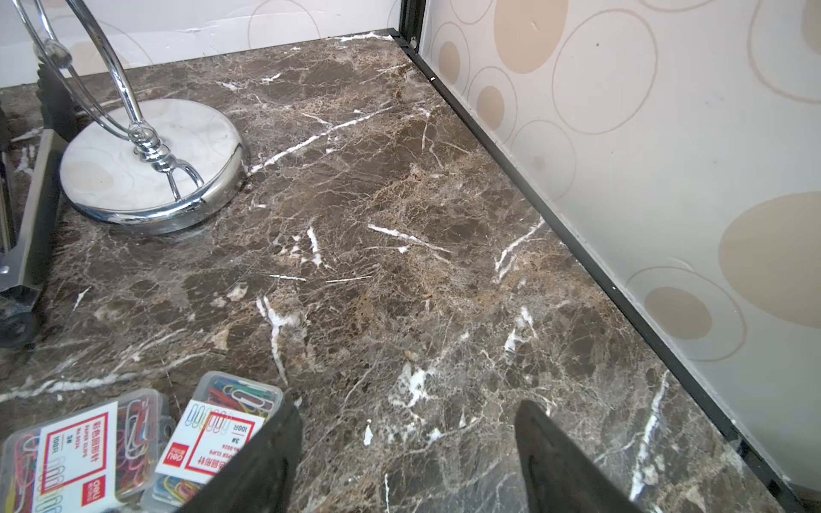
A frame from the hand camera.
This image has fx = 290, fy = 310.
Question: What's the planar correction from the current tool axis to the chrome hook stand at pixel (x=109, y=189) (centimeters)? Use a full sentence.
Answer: To line the gripper up with the chrome hook stand at pixel (x=109, y=189) in its own frame, it should move 25.2 cm left and 2.7 cm up.

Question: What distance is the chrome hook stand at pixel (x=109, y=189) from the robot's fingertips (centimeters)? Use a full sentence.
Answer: The Euclidean distance from the gripper fingertips to the chrome hook stand at pixel (x=109, y=189) is 30.6 cm.

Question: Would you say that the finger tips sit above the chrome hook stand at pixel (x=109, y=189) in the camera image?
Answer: No.

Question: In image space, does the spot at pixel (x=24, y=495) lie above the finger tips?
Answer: No.

